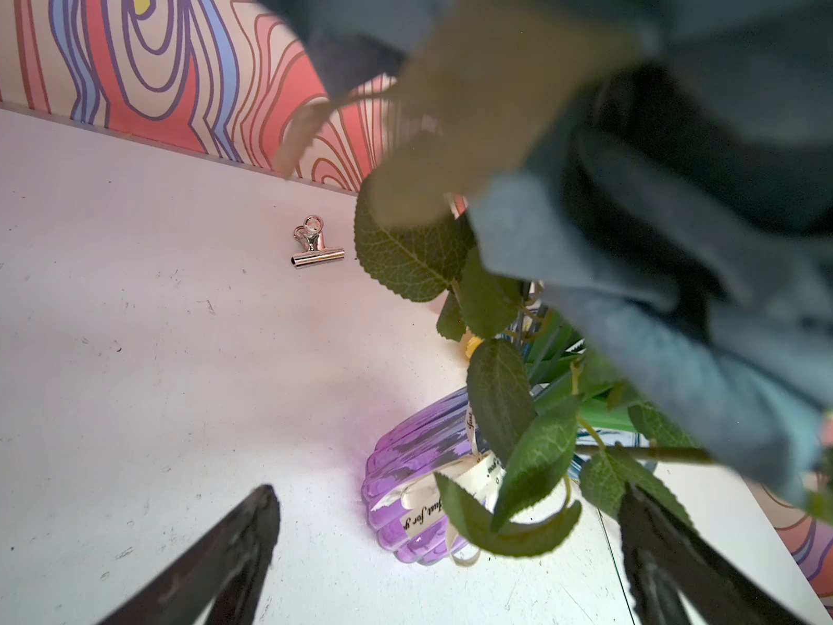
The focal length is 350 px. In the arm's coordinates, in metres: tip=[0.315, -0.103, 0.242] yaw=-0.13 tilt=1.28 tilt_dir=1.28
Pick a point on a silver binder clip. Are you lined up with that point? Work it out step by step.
Silver binder clip: at (316, 252)
Going straight down, the gripper lands at: (280, 606)
Error right in the image ≈ -0.059 m, ignoring height (the point only appears right of the landing spot because of the viewpoint)
Error up in the image ≈ 0.314 m
Image right, in the arm's axes = (cos(yaw), sin(yaw)) = (cos(-0.13), sin(-0.13)) = (0.992, -0.130)
Image up, in the arm's axes = (-sin(yaw), cos(yaw)) = (0.130, 0.992)
Move = error right × image right + error up × image up = -0.059 × (0.992, -0.130) + 0.314 × (0.130, 0.992) = (-0.018, 0.319) m
Goal = tip + move = (0.315, -0.103) + (-0.018, 0.319) = (0.297, 0.216) m
Distance to move = √((-0.018)² + 0.319²) = 0.320 m
Lined up (within 0.02 m)? 0.320 ≥ 0.02, so no
